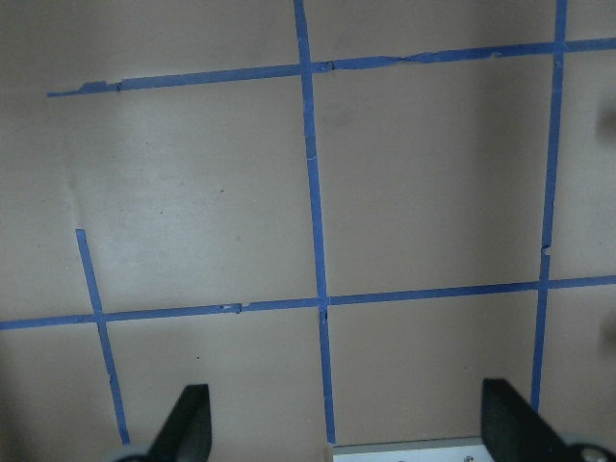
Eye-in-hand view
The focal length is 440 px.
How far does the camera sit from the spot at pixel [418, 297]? About 48.6 cm.
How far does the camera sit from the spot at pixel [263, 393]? About 51.9 cm.
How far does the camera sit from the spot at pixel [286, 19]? About 40.9 cm.
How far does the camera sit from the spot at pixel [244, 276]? About 47.8 cm.
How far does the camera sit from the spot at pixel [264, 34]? About 41.3 cm.
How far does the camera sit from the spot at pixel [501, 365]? About 51.0 cm.
